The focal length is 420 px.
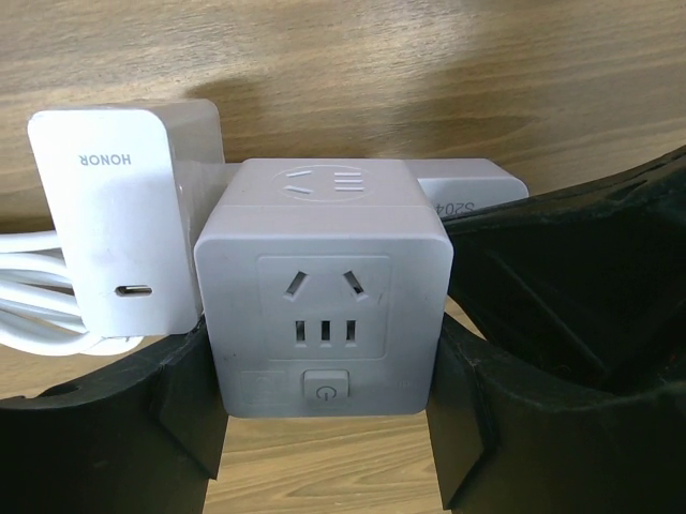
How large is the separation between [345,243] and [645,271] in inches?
2.61

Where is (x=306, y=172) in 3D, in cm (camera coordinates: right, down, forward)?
(-1.3, -2.8, 13.2)

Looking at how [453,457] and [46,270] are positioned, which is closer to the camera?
[453,457]

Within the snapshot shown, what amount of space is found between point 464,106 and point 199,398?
0.147m

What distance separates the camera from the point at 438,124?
17.5 centimetres

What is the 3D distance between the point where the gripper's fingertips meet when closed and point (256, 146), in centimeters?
7.6

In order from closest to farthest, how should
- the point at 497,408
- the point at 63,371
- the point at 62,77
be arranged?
the point at 497,408 < the point at 62,77 < the point at 63,371

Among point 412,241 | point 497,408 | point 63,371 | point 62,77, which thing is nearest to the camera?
point 497,408

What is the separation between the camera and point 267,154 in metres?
0.175

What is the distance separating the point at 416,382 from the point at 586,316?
4.7 centimetres

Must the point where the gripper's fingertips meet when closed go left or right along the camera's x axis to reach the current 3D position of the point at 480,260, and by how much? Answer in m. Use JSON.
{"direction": "right", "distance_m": 0.049}

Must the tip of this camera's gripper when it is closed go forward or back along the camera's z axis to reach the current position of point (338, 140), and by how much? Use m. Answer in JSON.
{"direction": "forward", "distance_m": 0.025}

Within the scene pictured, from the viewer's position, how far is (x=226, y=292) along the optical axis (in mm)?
102

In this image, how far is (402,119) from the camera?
0.567 ft

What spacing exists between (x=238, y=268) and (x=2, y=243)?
118 millimetres

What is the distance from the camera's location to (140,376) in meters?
0.081

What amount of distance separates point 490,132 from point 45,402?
175 mm

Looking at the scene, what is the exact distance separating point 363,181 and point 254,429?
178 millimetres

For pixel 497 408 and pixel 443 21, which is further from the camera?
pixel 443 21

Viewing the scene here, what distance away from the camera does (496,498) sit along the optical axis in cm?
7.7

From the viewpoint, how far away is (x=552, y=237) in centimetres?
10.8

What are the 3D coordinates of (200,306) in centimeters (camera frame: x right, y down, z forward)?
(-4.0, 1.2, 11.6)

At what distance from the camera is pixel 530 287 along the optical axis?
11.8 centimetres

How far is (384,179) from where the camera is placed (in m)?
0.128

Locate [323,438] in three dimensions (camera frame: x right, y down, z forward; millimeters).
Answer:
(-14, 105, 250)

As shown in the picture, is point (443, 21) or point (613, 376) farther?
point (443, 21)

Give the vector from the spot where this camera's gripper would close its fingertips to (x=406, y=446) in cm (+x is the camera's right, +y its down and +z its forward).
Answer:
(4.3, 9.7, 10.9)
